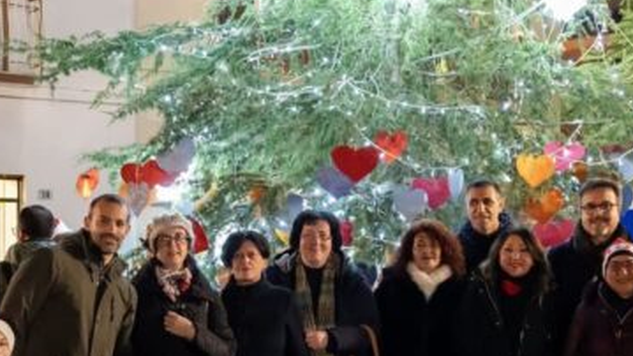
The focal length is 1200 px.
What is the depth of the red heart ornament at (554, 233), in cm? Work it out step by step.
Opposite edges: (537, 239), (575, 224)
True size: about 32.6 cm
Size in the image = sqrt((575 - 537)^2 + (239 - 224)^2) = 41 px
Depth = focal length * true size / size in the image = 1200 * 32.6 / 41 = 954.1 cm
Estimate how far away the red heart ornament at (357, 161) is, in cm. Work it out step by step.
Opposite edges: (330, 160), (380, 160)
True size: about 35.9 cm
Size in the image = 380 - 330 = 50 px
Depth = focal length * true size / size in the image = 1200 * 35.9 / 50 = 861.6 cm
